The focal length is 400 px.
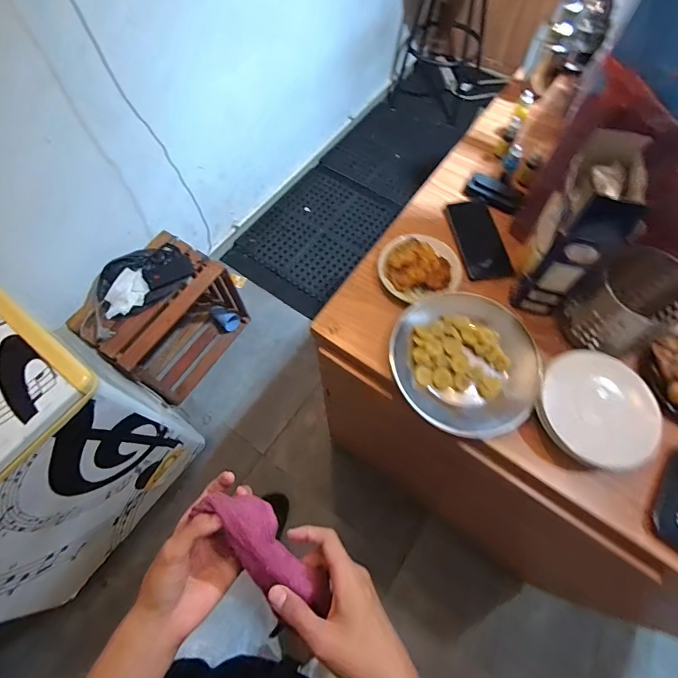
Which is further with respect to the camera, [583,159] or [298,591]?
[583,159]

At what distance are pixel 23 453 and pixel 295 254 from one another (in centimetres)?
136.7

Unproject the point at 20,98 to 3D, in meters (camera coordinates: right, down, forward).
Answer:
(-0.827, -0.628, 1.009)

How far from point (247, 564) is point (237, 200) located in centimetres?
171.6

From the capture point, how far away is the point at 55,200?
1295 millimetres

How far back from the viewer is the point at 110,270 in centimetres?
135.8

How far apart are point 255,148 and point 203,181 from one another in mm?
330

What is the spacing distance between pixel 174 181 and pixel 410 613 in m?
1.702

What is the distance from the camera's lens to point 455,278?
0.652 metres

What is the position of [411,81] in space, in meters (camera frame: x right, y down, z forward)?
(0.463, -1.650, 2.451)

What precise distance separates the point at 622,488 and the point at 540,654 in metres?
1.123

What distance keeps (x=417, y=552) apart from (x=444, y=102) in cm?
245.3

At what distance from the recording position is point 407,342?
61.8cm

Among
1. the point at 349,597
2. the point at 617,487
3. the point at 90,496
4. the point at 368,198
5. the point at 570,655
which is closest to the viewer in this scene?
the point at 349,597

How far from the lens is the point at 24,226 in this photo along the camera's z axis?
1.265m

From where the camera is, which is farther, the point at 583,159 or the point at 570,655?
the point at 570,655

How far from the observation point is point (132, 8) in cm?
100.3

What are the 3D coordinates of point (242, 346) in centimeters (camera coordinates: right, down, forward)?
(-41.3, 2.2, 174.9)

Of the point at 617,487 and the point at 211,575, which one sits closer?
the point at 211,575

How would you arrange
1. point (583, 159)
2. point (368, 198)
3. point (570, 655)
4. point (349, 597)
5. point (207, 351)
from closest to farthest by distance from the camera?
point (349, 597)
point (583, 159)
point (570, 655)
point (207, 351)
point (368, 198)

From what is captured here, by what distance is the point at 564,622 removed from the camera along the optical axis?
4.355 ft

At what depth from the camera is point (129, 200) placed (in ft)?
4.866

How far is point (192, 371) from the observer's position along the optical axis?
1.710 m
